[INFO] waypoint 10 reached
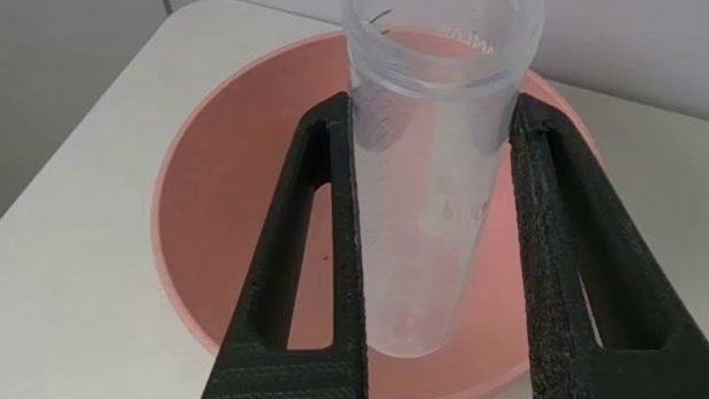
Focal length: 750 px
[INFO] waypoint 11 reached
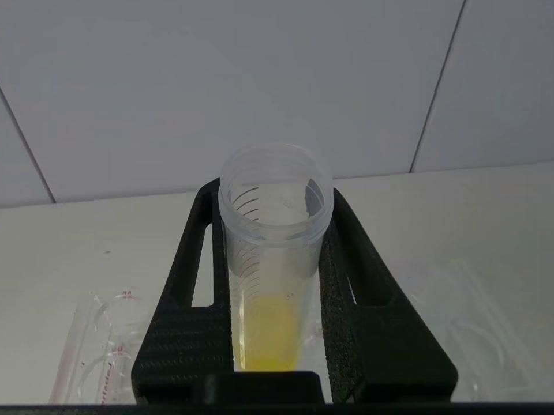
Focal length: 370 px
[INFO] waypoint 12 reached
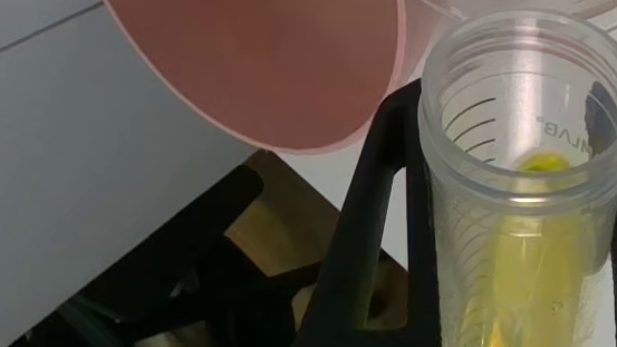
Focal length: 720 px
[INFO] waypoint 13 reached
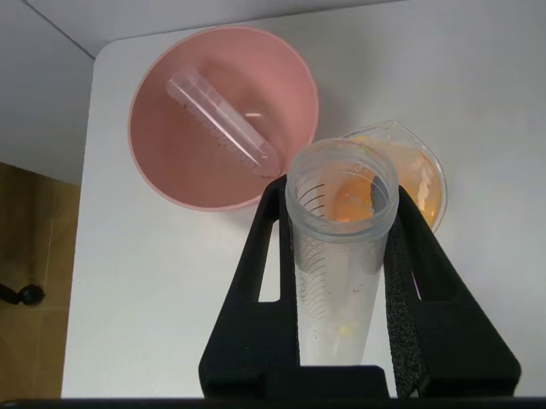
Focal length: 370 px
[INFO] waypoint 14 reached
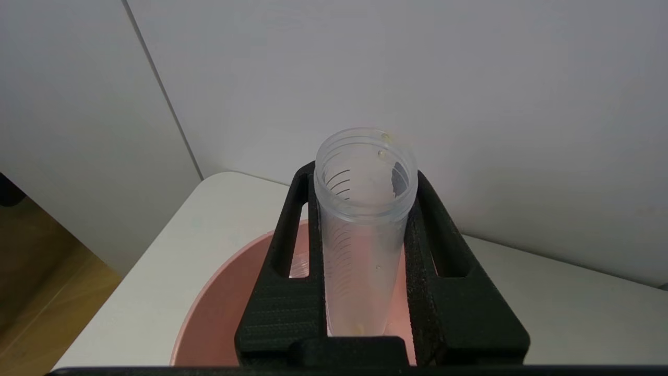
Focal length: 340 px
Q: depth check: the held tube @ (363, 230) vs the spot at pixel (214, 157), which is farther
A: the spot at pixel (214, 157)
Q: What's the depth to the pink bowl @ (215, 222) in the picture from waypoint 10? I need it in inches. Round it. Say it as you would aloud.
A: eleven inches
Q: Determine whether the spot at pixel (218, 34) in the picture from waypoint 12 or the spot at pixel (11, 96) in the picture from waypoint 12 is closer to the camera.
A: the spot at pixel (218, 34) in the picture from waypoint 12
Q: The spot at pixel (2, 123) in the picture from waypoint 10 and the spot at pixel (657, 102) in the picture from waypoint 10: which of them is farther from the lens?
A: the spot at pixel (2, 123) in the picture from waypoint 10
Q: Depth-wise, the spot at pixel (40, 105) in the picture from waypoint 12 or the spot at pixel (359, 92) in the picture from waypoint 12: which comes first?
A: the spot at pixel (359, 92) in the picture from waypoint 12
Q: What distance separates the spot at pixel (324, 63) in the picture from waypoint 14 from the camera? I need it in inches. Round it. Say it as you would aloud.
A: eight inches
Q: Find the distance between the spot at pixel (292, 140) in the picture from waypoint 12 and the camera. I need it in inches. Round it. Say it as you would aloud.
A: eleven inches
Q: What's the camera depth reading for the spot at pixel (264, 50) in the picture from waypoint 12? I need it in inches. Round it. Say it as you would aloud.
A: twelve inches
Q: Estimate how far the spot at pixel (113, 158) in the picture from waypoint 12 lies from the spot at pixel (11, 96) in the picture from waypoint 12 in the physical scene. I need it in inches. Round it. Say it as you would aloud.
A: seven inches
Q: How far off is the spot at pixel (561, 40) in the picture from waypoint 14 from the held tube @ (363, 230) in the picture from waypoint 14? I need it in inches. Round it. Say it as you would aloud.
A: five inches
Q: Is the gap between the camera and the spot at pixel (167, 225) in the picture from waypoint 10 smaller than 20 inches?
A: yes
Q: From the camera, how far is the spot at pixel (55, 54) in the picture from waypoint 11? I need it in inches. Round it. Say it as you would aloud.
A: eleven inches
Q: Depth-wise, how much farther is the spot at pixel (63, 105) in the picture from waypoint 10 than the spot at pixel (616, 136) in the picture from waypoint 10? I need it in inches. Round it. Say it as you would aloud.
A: ten inches
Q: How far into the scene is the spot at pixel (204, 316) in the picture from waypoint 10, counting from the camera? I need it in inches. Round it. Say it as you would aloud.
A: nine inches
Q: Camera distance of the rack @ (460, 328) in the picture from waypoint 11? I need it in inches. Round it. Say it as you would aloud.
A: twelve inches
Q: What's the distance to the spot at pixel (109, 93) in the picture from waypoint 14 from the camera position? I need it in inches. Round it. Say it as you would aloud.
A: eleven inches
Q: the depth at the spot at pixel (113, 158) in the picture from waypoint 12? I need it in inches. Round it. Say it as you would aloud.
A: twenty-five inches
